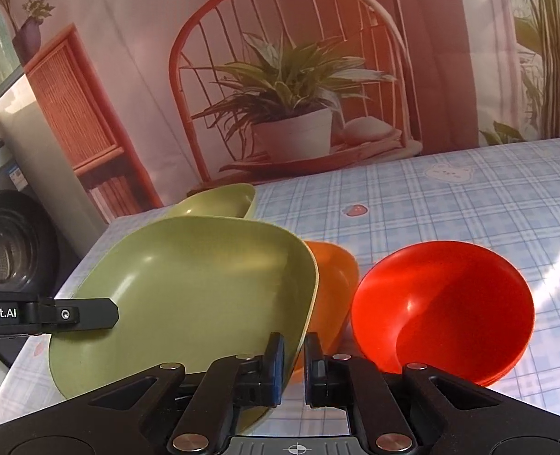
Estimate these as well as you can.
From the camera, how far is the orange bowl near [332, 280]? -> Around 30.7 cm
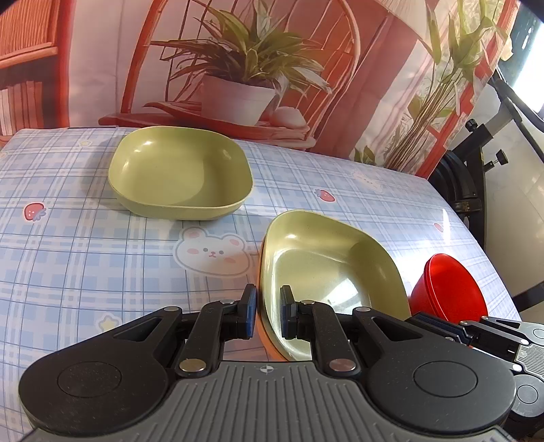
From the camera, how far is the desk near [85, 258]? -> Around 16.9 cm
